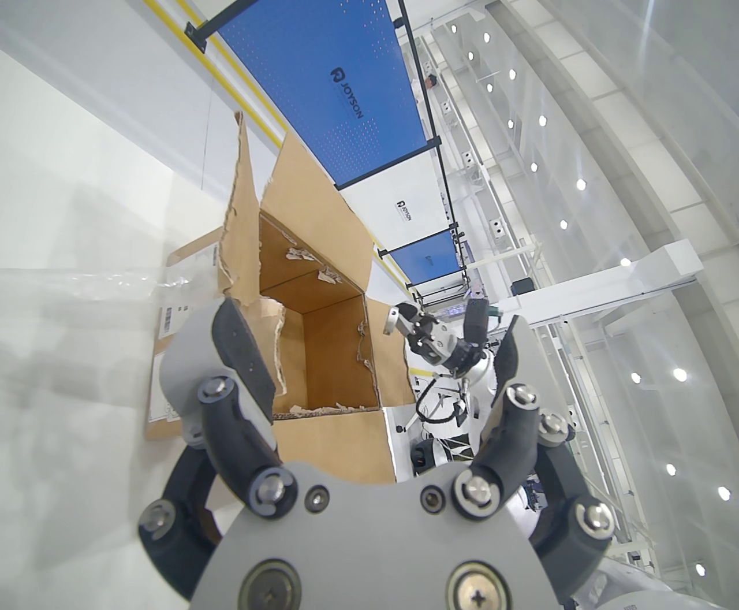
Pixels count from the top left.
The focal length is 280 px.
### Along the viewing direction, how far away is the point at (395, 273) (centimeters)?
The point at (395, 273) appears at a camera distance of 441.8 centimeters.

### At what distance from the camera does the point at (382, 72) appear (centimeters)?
Measured from the camera, the point at (382, 72) is 182.4 centimeters away.

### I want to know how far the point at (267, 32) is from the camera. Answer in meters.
Seen from the camera, the point at (267, 32) lies at a depth of 1.527 meters.

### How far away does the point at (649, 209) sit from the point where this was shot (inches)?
Seen from the camera, the point at (649, 209) lies at a depth of 213.5 inches.

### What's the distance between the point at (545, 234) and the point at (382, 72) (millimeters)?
The direct distance between the point at (545, 234) and the point at (382, 72) works out to 7064 millimeters.

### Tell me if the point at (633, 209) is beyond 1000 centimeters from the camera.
nope

